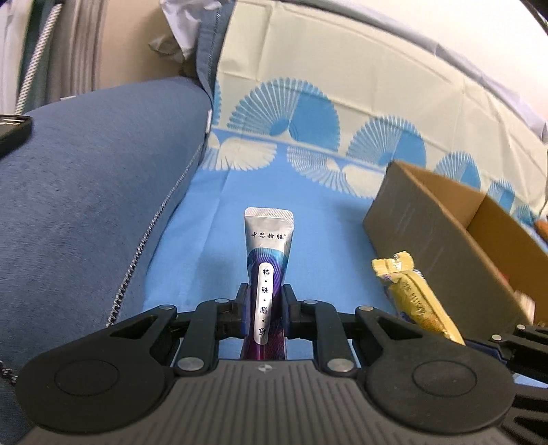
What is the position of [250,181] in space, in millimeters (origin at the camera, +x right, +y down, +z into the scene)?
(-31, -90, 474)

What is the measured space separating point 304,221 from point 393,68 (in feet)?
1.688

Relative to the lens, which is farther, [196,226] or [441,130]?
[441,130]

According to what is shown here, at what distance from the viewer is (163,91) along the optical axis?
1.130ft

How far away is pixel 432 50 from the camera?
49.6cm

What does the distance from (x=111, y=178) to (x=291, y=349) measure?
20.9cm

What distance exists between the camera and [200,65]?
0.483 metres

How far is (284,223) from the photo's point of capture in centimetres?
18.9

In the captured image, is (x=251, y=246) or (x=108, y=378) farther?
(x=251, y=246)

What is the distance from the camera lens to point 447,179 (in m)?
0.366

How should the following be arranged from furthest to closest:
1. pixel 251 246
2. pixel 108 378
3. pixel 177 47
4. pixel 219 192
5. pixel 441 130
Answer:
1. pixel 441 130
2. pixel 177 47
3. pixel 219 192
4. pixel 251 246
5. pixel 108 378

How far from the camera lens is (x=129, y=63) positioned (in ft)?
2.026

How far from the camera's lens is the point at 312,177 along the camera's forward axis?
0.548 meters

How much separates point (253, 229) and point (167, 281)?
131mm

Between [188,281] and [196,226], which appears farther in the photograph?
[196,226]

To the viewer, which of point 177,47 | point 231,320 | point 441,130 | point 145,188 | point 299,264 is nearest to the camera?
point 231,320

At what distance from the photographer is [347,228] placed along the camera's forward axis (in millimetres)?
408

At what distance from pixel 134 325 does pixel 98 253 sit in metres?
0.103

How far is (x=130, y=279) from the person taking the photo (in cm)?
20.0

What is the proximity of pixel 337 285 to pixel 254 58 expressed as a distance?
51.8 centimetres

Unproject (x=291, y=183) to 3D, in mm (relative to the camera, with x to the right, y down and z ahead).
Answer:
(50, -91, 504)

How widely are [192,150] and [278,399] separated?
0.432 metres

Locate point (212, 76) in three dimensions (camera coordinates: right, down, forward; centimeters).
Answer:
(-12.4, -34.8, 49.6)
